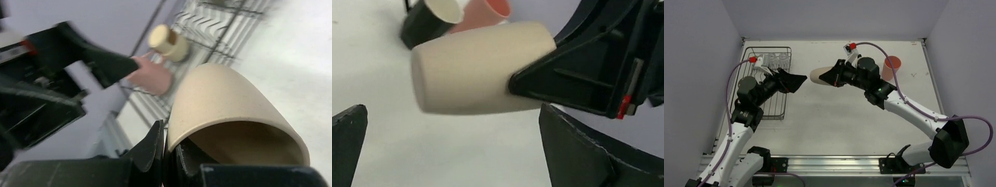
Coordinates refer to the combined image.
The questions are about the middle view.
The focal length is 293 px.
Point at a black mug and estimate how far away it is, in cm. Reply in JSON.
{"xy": [422, 17], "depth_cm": 49.6}
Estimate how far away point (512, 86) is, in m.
0.206
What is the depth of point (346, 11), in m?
0.505
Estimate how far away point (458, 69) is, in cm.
20.0
